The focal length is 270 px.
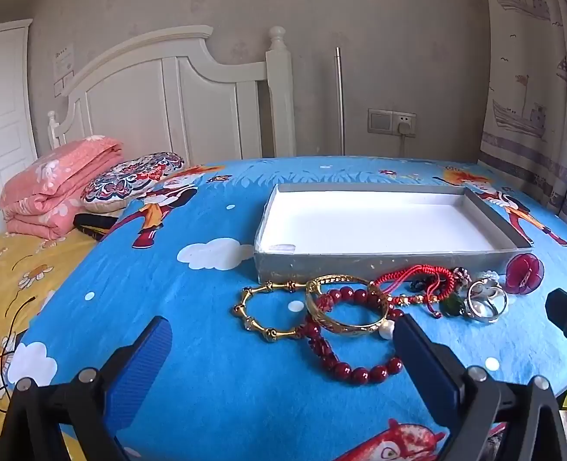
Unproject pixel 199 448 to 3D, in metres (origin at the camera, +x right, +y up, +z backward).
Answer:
(-0.047, -0.119, -0.105)

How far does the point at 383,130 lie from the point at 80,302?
0.943 meters

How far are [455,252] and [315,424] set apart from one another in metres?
0.176

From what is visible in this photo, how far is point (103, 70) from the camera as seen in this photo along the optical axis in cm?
88.1

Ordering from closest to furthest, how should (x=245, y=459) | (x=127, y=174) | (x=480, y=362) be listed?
(x=245, y=459)
(x=480, y=362)
(x=127, y=174)

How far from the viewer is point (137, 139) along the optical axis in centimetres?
102.9

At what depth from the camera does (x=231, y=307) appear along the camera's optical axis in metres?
0.206

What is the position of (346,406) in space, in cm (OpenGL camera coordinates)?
(3.6, -10.0, -12.7)

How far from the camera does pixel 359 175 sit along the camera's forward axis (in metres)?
0.478

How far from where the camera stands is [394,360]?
0.466 feet

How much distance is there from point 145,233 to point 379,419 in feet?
1.108

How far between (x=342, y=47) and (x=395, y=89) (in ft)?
0.756

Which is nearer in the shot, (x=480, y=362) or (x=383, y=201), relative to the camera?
(x=480, y=362)

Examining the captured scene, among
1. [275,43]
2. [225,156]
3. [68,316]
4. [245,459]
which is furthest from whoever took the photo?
[225,156]

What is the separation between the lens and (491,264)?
197 millimetres

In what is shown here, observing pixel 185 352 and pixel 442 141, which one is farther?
pixel 442 141

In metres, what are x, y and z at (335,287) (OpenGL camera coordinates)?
(0.044, -0.047, -0.219)

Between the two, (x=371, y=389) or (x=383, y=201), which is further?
(x=383, y=201)

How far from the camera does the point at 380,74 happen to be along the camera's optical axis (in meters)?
0.755

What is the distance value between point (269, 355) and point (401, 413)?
0.094m

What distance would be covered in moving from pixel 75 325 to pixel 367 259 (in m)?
0.270

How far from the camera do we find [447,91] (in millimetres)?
712

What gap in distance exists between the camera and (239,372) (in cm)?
15.3
